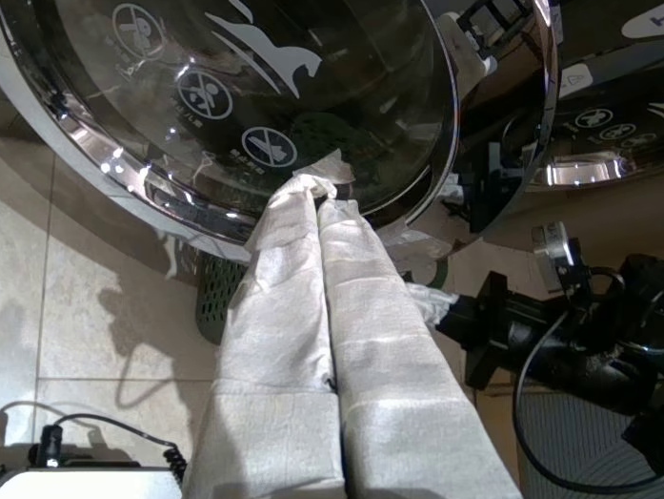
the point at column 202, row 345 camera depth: 113.6 centimetres
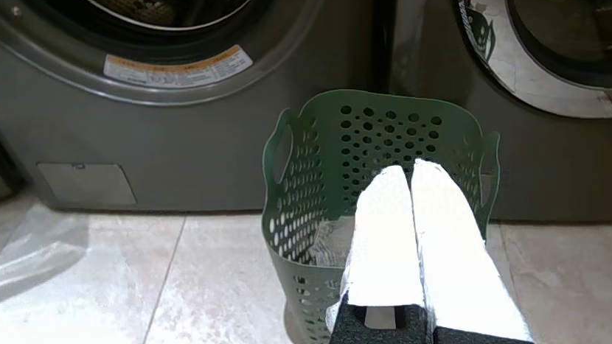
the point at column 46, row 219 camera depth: 109.9 centimetres
